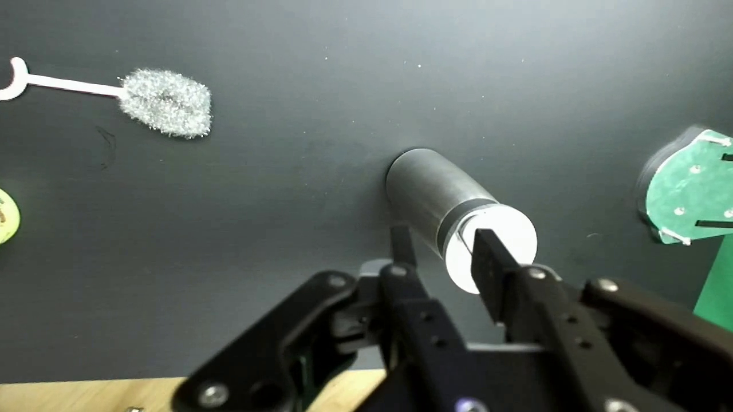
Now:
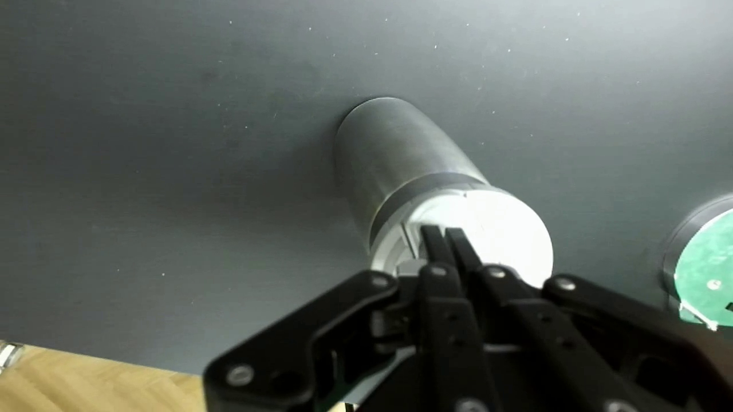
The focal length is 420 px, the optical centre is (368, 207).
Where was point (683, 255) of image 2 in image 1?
[648, 196]
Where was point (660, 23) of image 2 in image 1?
[580, 50]
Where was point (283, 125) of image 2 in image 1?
[349, 185]
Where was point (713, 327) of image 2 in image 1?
[688, 241]
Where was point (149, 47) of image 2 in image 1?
[258, 161]
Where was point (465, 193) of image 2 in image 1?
[484, 211]
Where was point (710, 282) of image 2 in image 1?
[676, 210]
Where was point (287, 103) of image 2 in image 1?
[349, 170]
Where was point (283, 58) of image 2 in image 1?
[340, 144]
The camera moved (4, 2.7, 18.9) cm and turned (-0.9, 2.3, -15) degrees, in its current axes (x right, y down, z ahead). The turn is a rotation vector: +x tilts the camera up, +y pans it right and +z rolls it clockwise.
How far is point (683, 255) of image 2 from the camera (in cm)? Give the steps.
In image 1: (648, 196)
Lens distortion: small
Corrected for the turn = (648, 196) rotated by (0.9, -2.3, 15) degrees = (619, 259)
Shift in x = 619 - 683 = -64 px
Pixels from centre = 619 - 368 = 251 px
Depth = (focal length × move right - pixels from centre × move ahead) / shift = (420 × 4 - 251 × 18.9) / (-64) = (1680 - 4743.9) / (-64) = -3063.9 / (-64) = 47.9 cm
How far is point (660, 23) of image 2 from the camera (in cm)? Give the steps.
In image 1: (580, 50)
Lens distortion: small
Corrected for the turn = (580, 50) rotated by (0.9, -2.3, 15) degrees = (594, 103)
Shift in y = 103 - 23 = 80 px
Pixels from centre = 103 - 207 = -104 px
Depth = (focal length × move down - pixels from centre × move ahead) / shift = (420 × 2.7 - (-104) × 18.9) / 80 = (1134 - (-1965.6)) / 80 = 3099.6 / 80 = 38.7 cm
